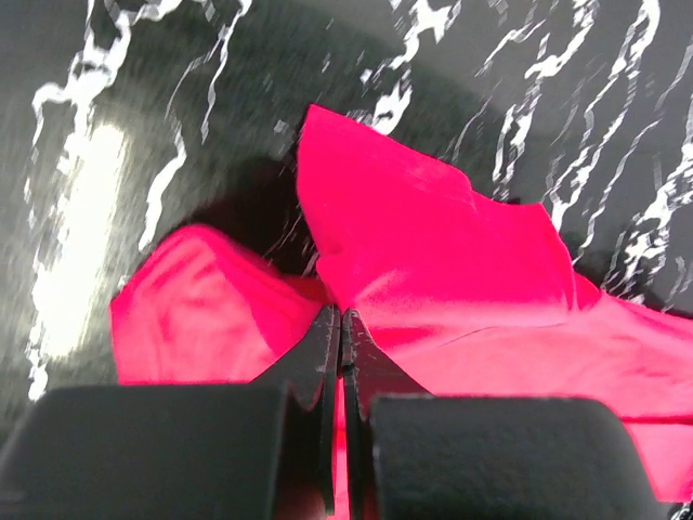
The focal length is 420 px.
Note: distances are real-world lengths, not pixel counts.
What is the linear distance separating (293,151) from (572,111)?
0.603ft

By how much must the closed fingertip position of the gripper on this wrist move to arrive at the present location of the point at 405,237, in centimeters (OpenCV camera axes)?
(3.1, -3.2, 6.4)

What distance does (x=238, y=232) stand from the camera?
0.225 meters

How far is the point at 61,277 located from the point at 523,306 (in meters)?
0.242

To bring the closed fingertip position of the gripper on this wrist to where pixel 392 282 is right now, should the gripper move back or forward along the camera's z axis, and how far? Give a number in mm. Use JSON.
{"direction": "forward", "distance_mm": 50}

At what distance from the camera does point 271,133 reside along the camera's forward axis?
0.700 ft

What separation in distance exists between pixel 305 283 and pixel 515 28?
0.613ft

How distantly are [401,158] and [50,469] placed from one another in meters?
0.221

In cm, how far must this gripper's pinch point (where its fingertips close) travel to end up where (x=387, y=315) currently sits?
5.4

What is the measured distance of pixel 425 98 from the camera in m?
0.234

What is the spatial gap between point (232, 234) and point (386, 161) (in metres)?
0.091

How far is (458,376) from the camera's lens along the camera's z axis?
11.68 inches

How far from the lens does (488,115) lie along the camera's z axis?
0.822 ft

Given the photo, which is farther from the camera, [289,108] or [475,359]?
[475,359]

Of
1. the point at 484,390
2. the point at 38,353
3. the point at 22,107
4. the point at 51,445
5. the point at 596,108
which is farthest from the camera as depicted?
the point at 484,390

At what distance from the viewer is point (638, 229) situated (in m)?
0.329

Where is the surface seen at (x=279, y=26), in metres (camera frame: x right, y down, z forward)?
(-0.032, -0.112, 0.198)

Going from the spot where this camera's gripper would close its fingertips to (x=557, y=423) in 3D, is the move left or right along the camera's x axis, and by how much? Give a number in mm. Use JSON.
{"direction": "right", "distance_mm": 18}

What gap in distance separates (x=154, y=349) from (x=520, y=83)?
0.849ft

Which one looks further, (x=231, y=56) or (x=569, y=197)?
(x=569, y=197)

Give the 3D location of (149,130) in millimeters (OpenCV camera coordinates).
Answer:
(-92, -62, 195)

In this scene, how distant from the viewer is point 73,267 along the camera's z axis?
8.05 inches

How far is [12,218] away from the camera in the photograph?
0.189m

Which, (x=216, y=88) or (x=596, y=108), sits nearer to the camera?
(x=216, y=88)

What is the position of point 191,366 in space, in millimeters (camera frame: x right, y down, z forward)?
(-86, 56, 230)

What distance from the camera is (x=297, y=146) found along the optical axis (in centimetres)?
22.0

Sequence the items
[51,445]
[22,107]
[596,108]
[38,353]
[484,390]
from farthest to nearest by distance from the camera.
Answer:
1. [484,390]
2. [596,108]
3. [38,353]
4. [22,107]
5. [51,445]
